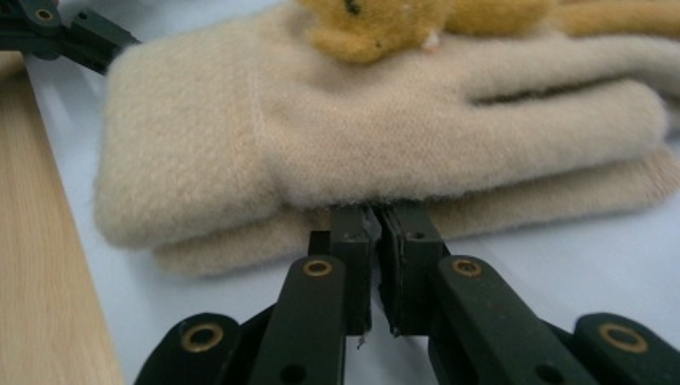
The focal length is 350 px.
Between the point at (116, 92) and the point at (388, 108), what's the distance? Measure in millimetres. Looks like 85 mm.
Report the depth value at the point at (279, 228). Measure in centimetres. Somewhere near 9.5 cm.
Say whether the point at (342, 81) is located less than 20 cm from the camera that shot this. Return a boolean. True
